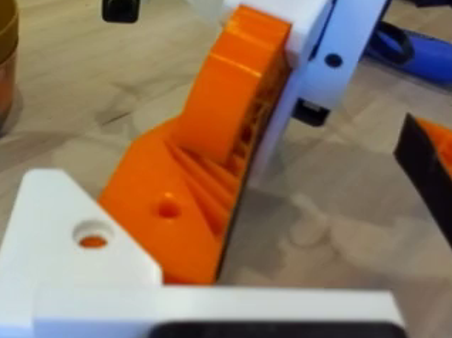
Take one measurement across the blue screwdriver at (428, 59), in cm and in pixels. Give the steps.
Real size ≈ 4.4 cm
Endpoints: (422, 78), (435, 39)
Apparent size = √((435 - 422)² + (78 - 39)²) = 41 px
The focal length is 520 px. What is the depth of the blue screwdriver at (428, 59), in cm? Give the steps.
Depth = focal length · real size / apparent size = 520 · 4.4 / 41 = 55.8 cm
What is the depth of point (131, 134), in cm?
43.7
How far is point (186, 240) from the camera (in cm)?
14.1
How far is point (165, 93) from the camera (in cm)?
49.5
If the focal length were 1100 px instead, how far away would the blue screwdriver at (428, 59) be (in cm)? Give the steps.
Depth = focal length · real size / apparent size = 1100 · 4.4 / 41 = 118.0 cm
